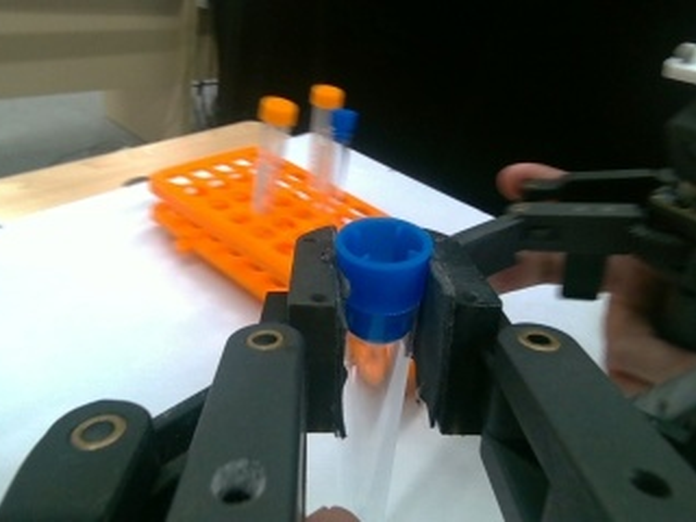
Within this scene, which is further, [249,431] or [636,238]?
[636,238]

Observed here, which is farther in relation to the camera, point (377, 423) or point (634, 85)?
point (634, 85)

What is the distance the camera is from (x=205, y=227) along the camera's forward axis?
33.1 cm

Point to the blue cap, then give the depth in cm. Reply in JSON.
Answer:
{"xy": [383, 279], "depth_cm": 9.3}

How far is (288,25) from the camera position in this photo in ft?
4.378

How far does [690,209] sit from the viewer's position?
0.605 ft

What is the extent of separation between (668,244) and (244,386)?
0.184 meters

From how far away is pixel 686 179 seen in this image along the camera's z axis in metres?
0.191

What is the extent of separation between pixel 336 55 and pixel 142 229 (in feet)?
3.482

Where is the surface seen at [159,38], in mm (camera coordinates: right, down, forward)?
(-651, -771, 1592)

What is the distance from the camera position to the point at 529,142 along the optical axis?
105.4cm

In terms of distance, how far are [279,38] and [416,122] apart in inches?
19.77

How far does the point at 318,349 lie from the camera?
80 millimetres

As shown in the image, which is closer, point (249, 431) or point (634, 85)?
point (249, 431)

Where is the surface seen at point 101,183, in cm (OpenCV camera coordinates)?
(-24.3, -7.6, 45.0)

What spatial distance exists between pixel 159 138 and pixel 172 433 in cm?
203.9

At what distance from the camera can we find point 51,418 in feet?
0.752

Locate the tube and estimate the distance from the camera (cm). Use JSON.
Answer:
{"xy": [375, 425], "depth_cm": 11.4}

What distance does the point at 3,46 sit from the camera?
1250mm
